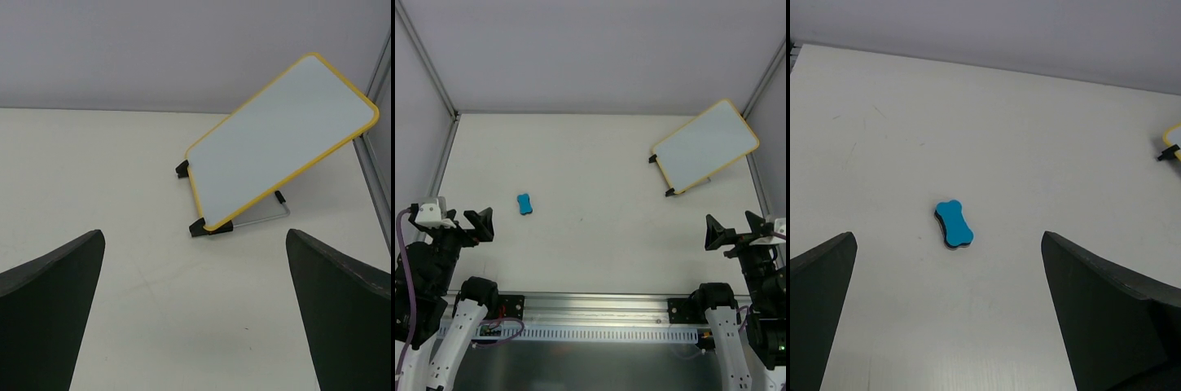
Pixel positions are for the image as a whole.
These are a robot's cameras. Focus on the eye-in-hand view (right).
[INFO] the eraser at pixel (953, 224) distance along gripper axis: 184 millimetres.
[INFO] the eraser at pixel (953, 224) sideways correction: Right: 5 millimetres.
